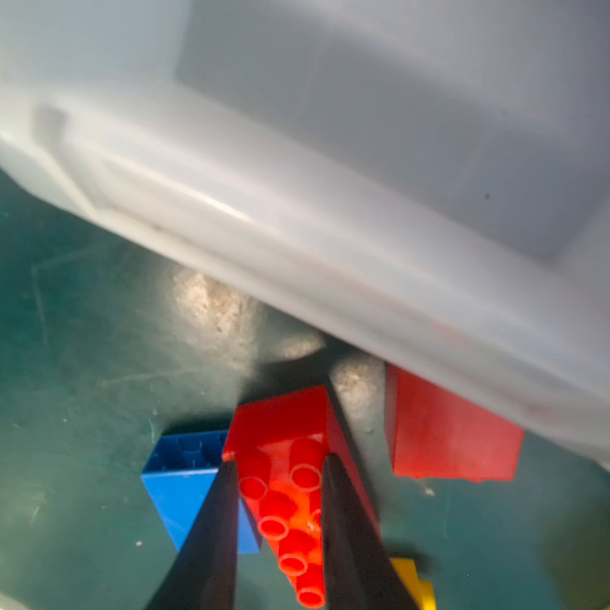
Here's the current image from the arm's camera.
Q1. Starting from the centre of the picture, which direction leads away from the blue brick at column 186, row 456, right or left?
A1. Right.

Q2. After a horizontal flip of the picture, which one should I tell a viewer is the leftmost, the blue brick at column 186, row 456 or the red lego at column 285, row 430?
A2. The red lego.

